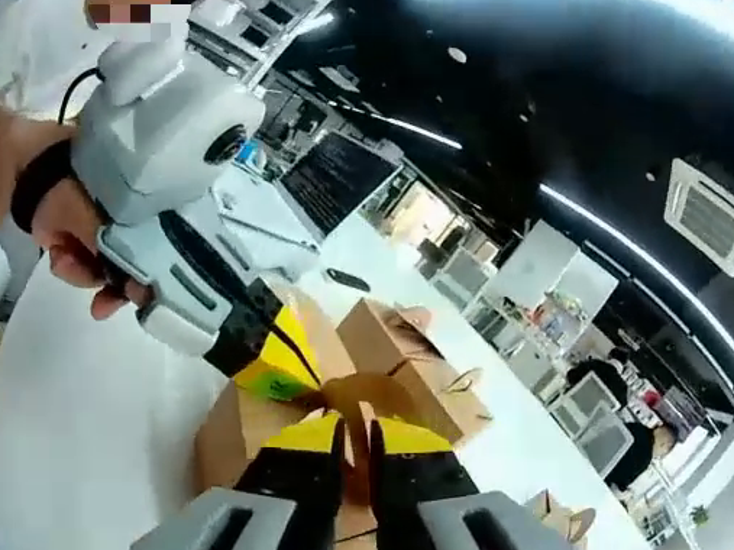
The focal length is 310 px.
Depth-wise, of point (524, 255) and point (196, 255), the nearer is point (196, 255).
Point (380, 219) sits 17 feet from the camera.
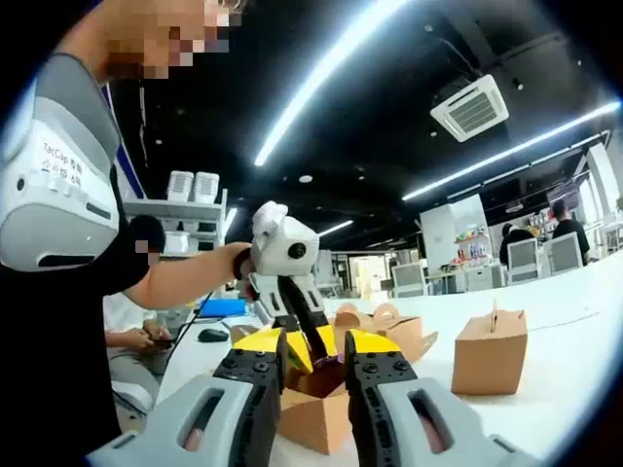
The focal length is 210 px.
Depth-wise, of point (385, 184) and point (303, 153), the nearer is point (303, 153).
Point (227, 183) sits 11 feet from the camera.
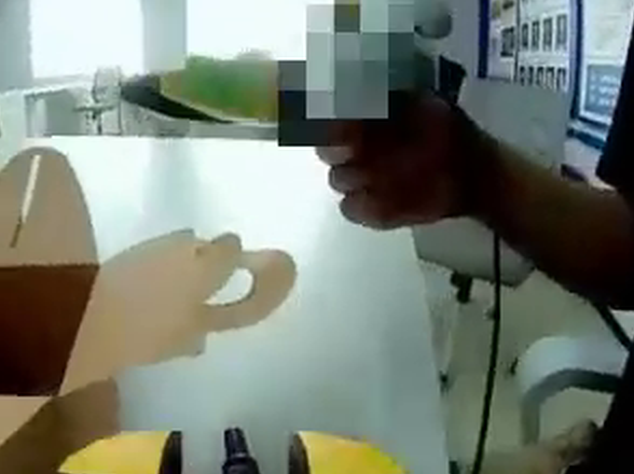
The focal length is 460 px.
Depth-wise, of point (14, 48) and point (520, 91), the nearer is point (520, 91).
Point (238, 14) sits 13 feet from the camera.
